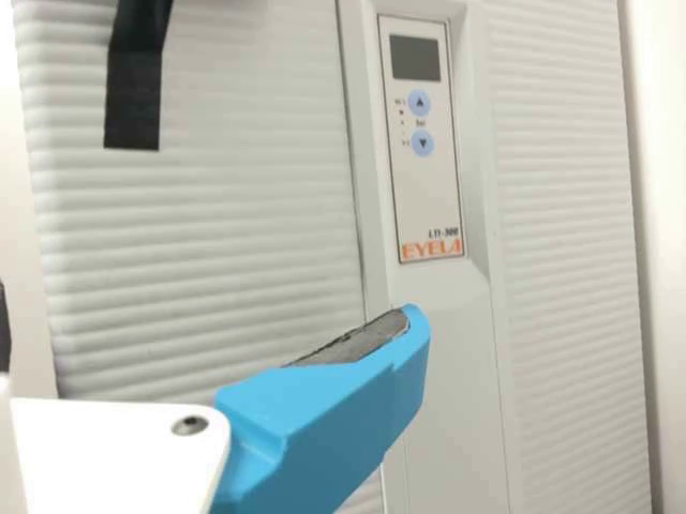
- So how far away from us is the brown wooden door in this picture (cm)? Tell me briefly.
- I can't answer that: there isn't a brown wooden door in the photo.
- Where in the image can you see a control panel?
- (429,193)
